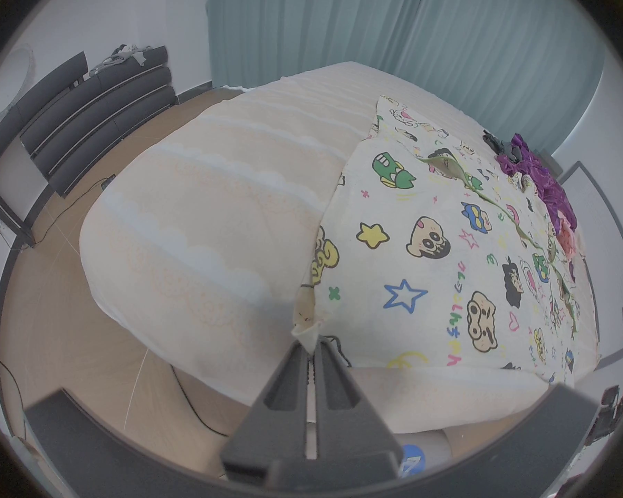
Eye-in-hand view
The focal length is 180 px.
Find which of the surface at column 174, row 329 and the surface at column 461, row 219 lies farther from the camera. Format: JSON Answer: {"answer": "surface at column 461, row 219"}
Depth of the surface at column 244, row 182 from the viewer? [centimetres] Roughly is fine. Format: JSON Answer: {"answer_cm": 12}
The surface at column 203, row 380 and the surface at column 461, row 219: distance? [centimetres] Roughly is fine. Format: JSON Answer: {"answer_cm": 25}
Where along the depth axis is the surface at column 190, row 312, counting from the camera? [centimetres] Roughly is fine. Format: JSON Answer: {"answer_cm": 8}
